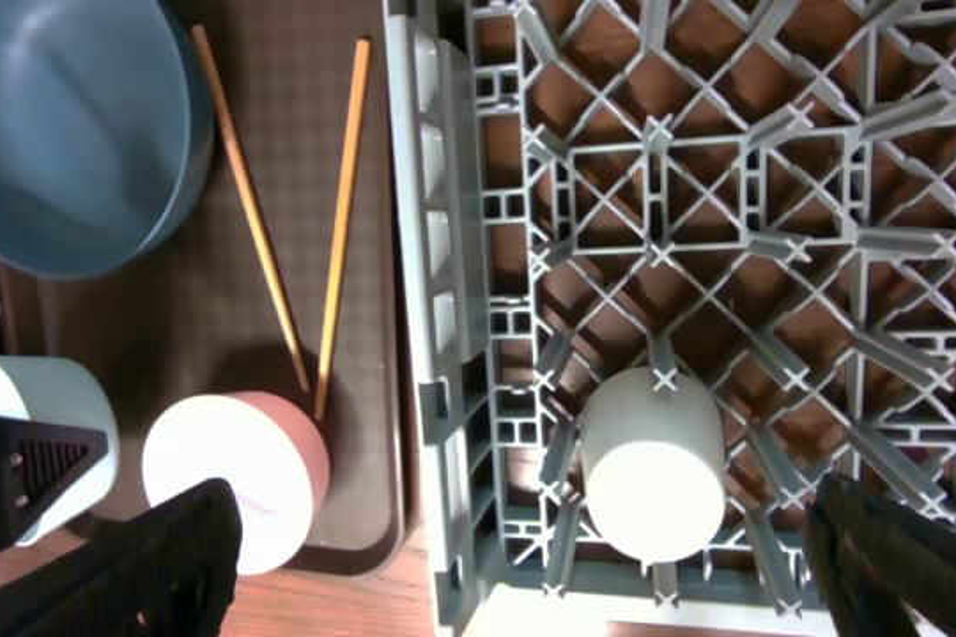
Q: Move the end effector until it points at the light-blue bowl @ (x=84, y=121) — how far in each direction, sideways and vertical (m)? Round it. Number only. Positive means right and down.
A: (-0.29, -0.03)
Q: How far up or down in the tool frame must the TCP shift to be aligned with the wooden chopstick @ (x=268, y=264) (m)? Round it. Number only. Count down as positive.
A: 0.05
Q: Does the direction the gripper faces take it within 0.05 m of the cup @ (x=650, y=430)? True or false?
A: False
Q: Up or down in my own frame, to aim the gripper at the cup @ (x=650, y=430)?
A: down
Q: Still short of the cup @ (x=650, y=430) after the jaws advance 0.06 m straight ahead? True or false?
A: True
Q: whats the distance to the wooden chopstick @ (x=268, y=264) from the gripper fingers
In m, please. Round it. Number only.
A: 0.33
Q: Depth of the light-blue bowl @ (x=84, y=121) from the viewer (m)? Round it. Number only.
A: 0.39
